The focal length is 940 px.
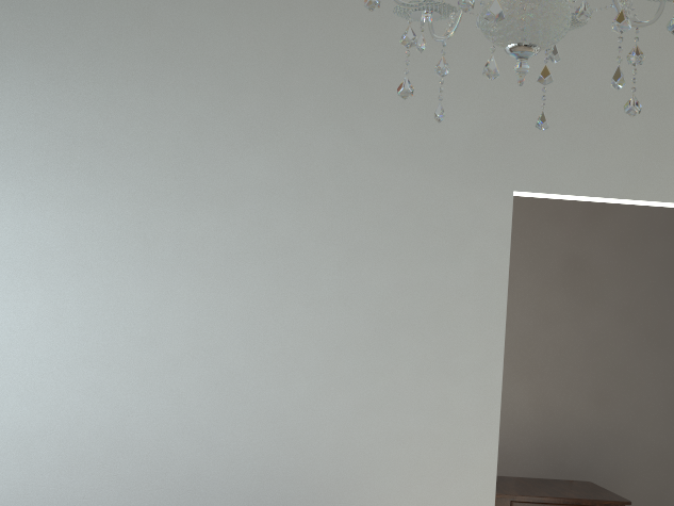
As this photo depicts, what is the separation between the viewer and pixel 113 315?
3.44 m

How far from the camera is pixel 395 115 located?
361 centimetres

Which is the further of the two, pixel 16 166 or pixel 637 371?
pixel 637 371

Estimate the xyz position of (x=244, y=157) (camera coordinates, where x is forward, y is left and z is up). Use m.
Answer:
(3.53, 0.35, 0.36)

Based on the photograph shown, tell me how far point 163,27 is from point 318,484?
1.80m

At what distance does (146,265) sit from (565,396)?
9.18ft

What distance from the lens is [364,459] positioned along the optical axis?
139 inches

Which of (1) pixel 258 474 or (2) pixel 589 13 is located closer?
(2) pixel 589 13

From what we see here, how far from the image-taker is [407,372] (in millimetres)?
3567

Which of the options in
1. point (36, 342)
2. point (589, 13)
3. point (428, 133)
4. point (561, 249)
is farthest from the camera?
point (561, 249)

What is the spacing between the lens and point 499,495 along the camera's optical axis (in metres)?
4.68

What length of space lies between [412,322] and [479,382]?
34 cm

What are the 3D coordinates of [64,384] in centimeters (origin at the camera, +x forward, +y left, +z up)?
(341, 100, -48)

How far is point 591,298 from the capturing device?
536 cm

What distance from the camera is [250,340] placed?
138 inches

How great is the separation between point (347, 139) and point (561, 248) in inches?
85.5

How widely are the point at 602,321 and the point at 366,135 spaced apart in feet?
7.77

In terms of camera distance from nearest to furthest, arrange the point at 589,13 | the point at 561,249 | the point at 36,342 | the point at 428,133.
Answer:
the point at 589,13
the point at 36,342
the point at 428,133
the point at 561,249

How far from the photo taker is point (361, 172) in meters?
3.59

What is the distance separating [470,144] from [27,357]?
184cm

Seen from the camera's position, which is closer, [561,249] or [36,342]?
[36,342]

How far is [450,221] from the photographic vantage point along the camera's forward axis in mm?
3618

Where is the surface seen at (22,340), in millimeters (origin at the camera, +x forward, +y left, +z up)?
(3398, 1156, -321)
